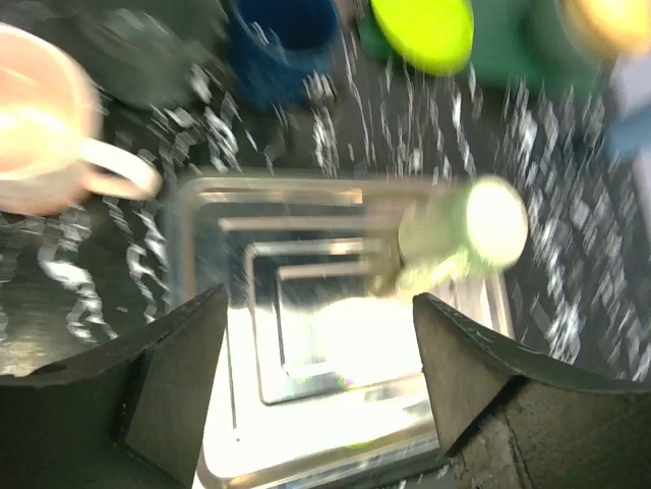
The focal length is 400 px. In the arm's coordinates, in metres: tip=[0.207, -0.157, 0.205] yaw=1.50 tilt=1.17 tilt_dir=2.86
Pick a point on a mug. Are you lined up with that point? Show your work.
Mug: pixel (281, 38)
Going straight down, the gripper lands at: (217, 324)
Gap right in the image ~ 0.031 m
Gap up in the image ~ 0.258 m
Image right, in the arm's axes = (cos(yaw), sin(yaw)) = (cos(1.50), sin(1.50)) = (0.071, 0.997)
Image up, in the arm's axes = (-sin(yaw), cos(yaw)) = (-0.997, 0.071)
Move = gap right * image right + gap up * image up = 0.031 * (0.071, 0.997) + 0.258 * (-0.997, 0.071) = (-0.255, 0.049) m
Target = tip + move = (0.207, -0.157) + (-0.255, 0.049) = (-0.048, -0.108) m
Length of the move = sqrt((-0.255)**2 + 0.049**2) = 0.260 m
Lined up (within 0.02 m)? 0.260 >= 0.02, so no
